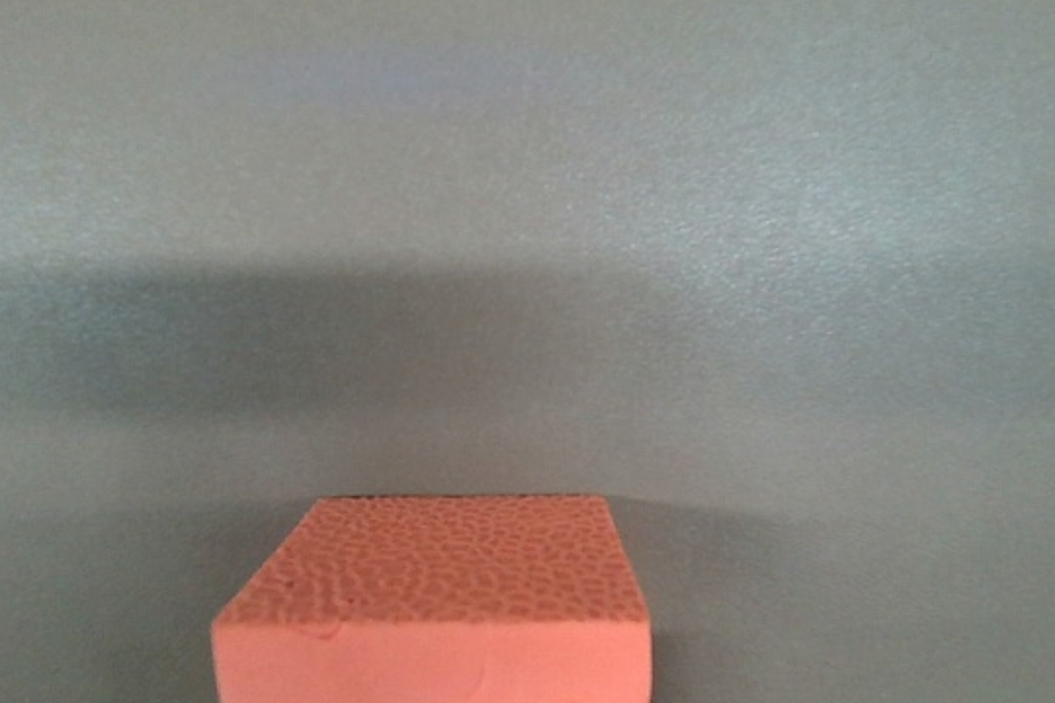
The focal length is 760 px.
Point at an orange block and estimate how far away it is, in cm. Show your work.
Position in the image: (430, 645)
Edge pixels: (211, 645), (651, 638)
Size in the image = √((651 − 211)² + (645 − 638)²) = 440 px
Real size ≈ 5.9 cm
Depth = focal length × real size / size in the image = 760 × 5.9 / 440 = 10.2 cm
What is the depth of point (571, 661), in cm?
10.2
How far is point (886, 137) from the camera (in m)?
0.143
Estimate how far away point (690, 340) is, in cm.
15.1
